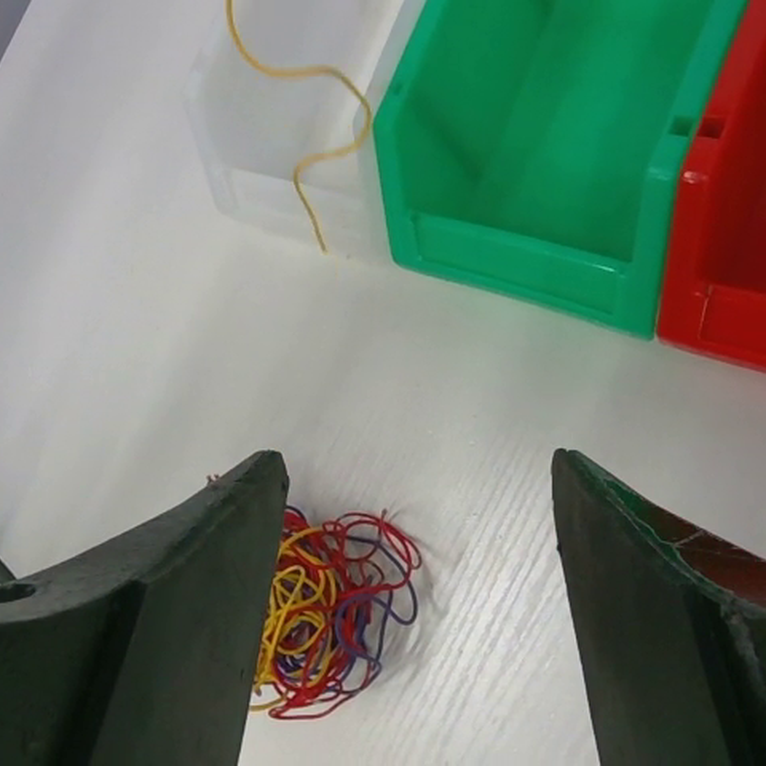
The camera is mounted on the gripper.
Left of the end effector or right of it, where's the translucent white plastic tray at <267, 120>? Left, I think.
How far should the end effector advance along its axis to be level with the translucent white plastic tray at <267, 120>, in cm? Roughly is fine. It's 26 cm.
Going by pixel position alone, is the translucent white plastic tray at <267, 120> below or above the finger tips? In the photo, the translucent white plastic tray at <267, 120> is above the finger tips.
